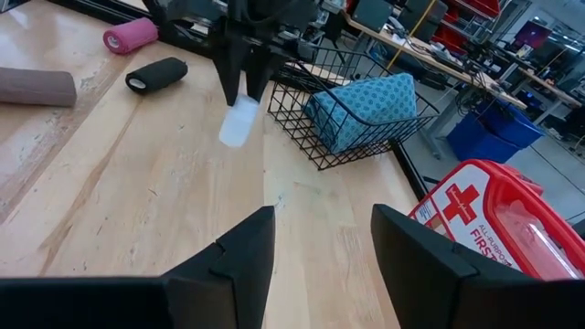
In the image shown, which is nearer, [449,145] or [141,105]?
[141,105]

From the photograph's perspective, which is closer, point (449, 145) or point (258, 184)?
point (258, 184)

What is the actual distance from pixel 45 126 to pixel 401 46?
2209mm

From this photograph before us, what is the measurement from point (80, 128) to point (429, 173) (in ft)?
8.629

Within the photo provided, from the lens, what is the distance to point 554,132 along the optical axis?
531.1 cm

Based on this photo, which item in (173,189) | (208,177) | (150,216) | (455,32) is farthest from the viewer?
(455,32)

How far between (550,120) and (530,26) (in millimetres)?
1861

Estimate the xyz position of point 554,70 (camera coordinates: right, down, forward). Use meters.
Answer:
(4.264, -1.562, 4.792)

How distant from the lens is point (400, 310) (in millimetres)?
83

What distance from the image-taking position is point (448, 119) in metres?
2.889

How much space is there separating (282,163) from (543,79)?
20.509 feet

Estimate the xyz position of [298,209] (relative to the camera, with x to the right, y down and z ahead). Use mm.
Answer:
(6, 59, 403)

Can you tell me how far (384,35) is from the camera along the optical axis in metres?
2.121

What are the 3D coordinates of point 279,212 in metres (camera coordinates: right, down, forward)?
(-0.019, 0.060, 0.384)

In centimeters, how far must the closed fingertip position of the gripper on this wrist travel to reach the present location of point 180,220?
25.1

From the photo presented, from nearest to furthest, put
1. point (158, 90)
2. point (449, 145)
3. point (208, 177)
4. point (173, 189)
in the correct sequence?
point (173, 189) < point (208, 177) < point (158, 90) < point (449, 145)

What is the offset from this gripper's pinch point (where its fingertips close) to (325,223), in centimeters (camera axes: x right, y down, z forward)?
(3.3, 6.0, 29.6)

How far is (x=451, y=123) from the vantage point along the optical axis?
3.387 metres

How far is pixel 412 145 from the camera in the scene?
9.330 ft

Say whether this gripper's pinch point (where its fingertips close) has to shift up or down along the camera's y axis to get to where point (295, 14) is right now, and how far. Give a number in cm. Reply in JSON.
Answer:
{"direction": "up", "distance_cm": 17.7}

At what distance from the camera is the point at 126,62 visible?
1.603 feet

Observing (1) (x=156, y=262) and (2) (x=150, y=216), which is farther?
(2) (x=150, y=216)

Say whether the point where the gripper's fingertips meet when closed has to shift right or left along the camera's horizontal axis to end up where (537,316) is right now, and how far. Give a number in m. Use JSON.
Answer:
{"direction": "right", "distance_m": 0.024}

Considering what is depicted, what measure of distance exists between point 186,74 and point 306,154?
26.4cm

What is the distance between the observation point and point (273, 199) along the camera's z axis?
1.306 feet

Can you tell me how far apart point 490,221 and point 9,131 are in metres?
0.524

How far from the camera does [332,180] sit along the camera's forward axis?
48.3 cm
